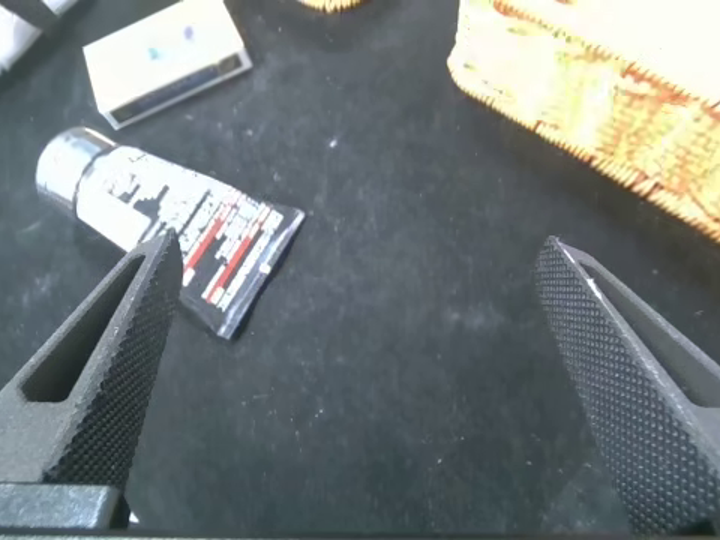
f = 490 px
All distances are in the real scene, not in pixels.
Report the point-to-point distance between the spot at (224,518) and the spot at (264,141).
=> Straight line: 19.8 centimetres.
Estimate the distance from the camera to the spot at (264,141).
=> 28.2 centimetres from the camera.
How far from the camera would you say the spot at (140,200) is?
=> Around 23.7 centimetres.
